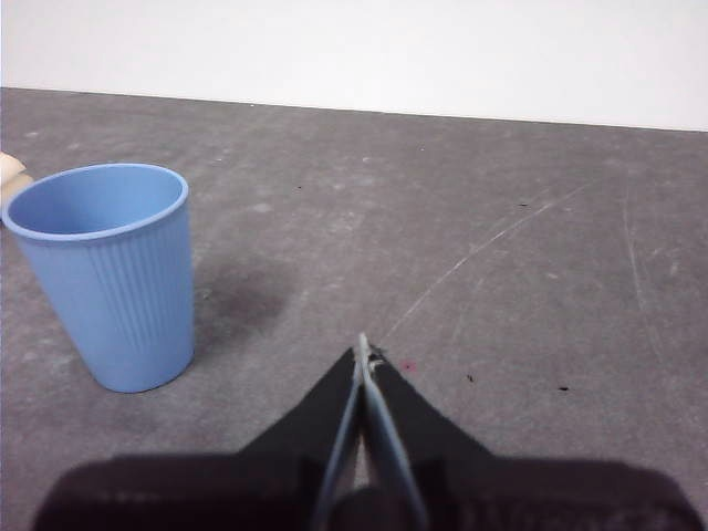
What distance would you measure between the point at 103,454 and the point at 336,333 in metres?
0.14

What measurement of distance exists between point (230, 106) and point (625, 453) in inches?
26.41

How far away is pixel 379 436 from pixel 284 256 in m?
0.31

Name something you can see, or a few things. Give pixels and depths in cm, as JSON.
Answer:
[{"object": "cup", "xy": [105, 278], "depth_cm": 22.1}, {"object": "curved scratch", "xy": [500, 235], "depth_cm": 43.2}]

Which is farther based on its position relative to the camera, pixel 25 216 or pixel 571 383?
pixel 571 383

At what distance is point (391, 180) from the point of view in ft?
1.73

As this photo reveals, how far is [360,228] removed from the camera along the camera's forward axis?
1.441 feet

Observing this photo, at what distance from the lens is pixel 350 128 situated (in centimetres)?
66.4

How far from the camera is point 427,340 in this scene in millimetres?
319

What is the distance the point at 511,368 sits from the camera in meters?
0.30

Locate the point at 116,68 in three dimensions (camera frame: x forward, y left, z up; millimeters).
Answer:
(752, 369, 294)

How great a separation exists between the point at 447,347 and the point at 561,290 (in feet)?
0.36

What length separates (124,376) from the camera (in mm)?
265

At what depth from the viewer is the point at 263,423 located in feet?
0.86

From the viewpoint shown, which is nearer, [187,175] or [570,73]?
[187,175]

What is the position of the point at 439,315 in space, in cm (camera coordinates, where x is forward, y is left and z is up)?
(33.9, -5.2, -3.5)

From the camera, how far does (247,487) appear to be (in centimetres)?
5.3

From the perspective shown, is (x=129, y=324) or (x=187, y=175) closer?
(x=129, y=324)
